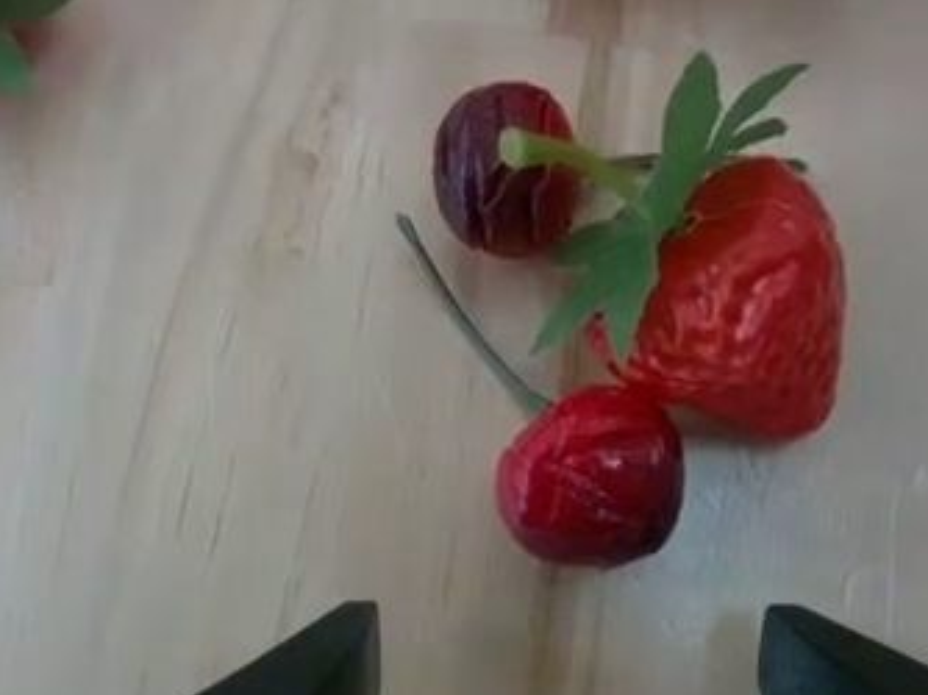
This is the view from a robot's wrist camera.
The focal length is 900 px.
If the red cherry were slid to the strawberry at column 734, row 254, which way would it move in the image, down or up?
up
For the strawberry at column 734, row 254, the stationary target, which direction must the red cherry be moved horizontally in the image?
right
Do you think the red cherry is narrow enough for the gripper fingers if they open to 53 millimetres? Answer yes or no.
yes
